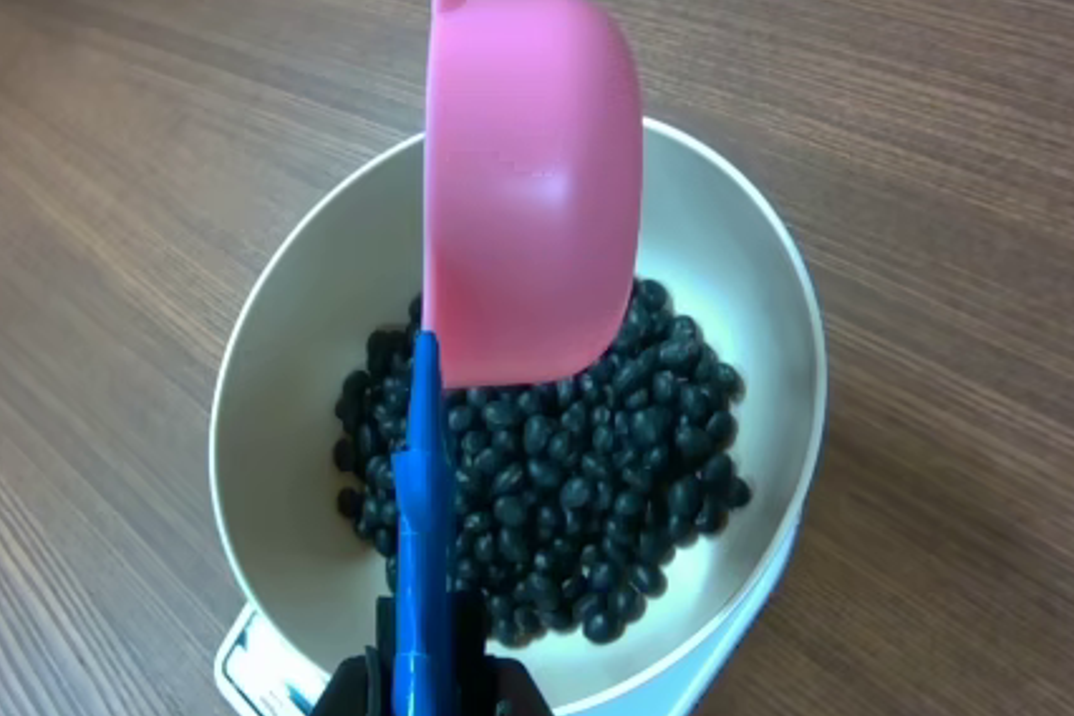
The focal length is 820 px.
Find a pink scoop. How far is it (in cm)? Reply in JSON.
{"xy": [533, 107], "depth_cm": 13.4}
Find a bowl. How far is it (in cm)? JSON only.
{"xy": [336, 286], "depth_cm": 26.9}
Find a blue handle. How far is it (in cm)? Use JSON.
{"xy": [422, 681], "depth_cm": 7.8}
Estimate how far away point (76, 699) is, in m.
0.368
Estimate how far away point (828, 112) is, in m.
0.302
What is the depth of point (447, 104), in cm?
13.5
